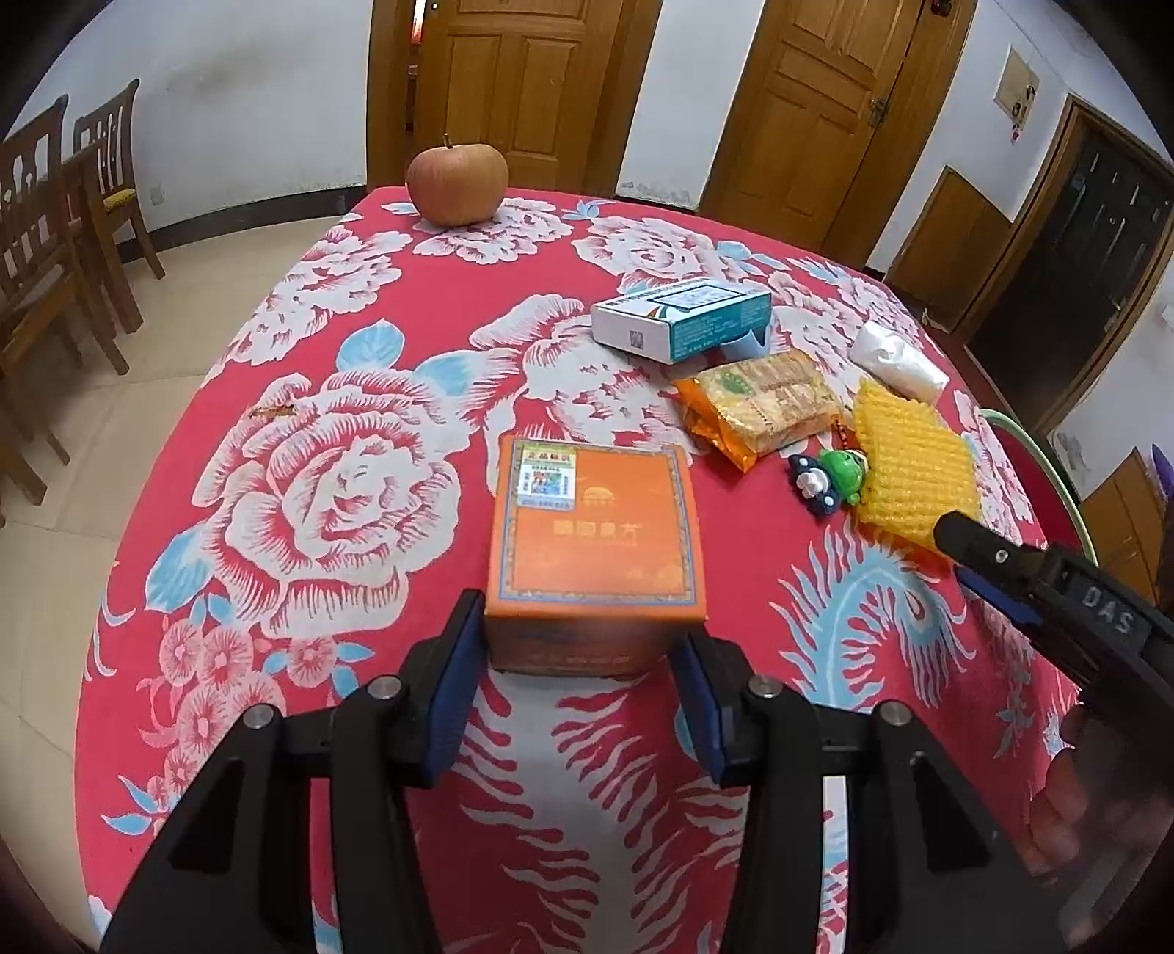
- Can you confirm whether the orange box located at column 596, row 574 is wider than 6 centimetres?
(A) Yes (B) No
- B
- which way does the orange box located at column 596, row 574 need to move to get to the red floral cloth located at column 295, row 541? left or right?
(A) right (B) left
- B
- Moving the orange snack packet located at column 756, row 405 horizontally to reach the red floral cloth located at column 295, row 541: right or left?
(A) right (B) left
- B
